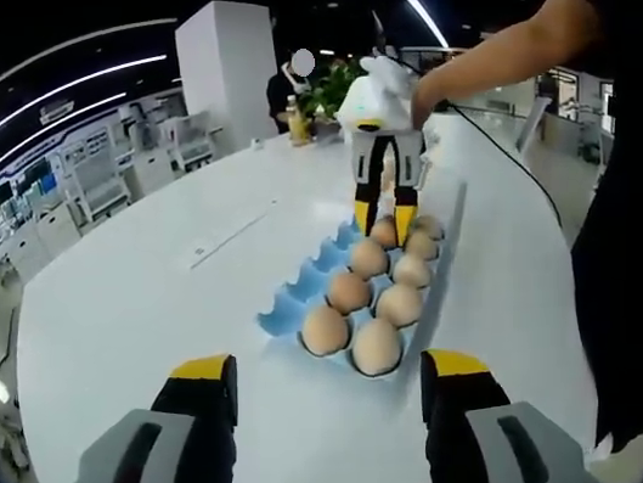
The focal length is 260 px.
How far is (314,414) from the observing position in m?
0.179

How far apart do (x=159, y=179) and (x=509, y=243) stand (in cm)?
264.9

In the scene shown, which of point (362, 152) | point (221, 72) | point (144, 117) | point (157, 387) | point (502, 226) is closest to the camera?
point (157, 387)

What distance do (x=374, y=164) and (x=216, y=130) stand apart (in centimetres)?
300.2

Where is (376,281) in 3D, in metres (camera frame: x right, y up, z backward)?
(0.054, -0.040, -0.250)

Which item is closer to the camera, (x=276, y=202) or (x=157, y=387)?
(x=157, y=387)

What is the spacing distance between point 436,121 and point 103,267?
5.277 feet

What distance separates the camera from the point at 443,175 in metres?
0.555

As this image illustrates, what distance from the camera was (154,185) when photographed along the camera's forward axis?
2.082m

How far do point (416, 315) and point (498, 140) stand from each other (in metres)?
1.058

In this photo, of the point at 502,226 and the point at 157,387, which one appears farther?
the point at 502,226

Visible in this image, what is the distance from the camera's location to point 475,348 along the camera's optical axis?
0.660ft

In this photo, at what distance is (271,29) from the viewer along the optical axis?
2661 mm

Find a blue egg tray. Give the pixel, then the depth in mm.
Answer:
(292, 298), 261 mm

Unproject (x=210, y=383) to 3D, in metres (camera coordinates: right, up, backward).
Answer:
(-0.041, -0.053, -0.079)

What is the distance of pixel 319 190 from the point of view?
0.557m

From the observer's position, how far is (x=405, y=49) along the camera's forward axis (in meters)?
4.279

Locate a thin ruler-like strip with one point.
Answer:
[225, 235]

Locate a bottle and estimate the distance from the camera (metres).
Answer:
(294, 119), 0.918 metres

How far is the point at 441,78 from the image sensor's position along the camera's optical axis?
0.243 metres
